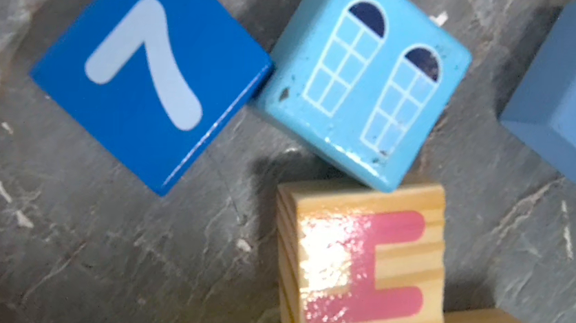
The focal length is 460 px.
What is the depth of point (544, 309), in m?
0.112
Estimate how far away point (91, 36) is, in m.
0.072
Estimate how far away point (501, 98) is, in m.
0.104
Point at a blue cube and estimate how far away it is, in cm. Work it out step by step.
Position in the image: (368, 64)
Edge pixels: (314, 150), (408, 0)
Size in pixels = √((408 − 314)² + (150 − 0)²) = 177 px
Real size ≈ 2.8 cm
Depth = focal length × real size ÷ size in pixels = 460 × 2.8 ÷ 177 = 7.3 cm
